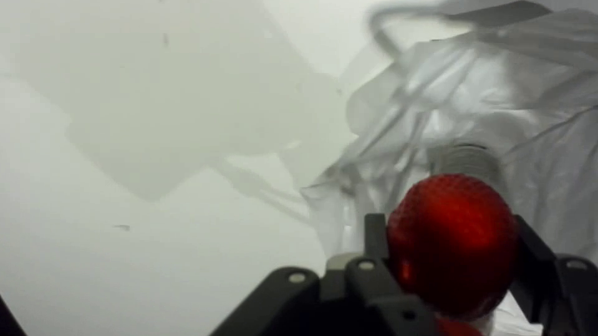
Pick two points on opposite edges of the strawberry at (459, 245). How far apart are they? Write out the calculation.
Physical size ~ 4.3 cm
Opposite edges: (397, 207), (512, 278)
Apparent size = sqrt((512 - 397)**2 + (278 - 207)**2) = 135 px
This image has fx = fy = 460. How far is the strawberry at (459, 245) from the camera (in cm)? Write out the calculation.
Depth = focal length * physical size / apparent size = 460 * 4.3 / 135 = 14.7 cm
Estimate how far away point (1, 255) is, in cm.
45.7
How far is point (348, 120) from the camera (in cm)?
30.7
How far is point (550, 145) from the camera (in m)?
0.277
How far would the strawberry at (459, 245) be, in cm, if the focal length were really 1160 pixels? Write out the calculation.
Depth = focal length * physical size / apparent size = 1160 * 4.3 / 135 = 36.9 cm
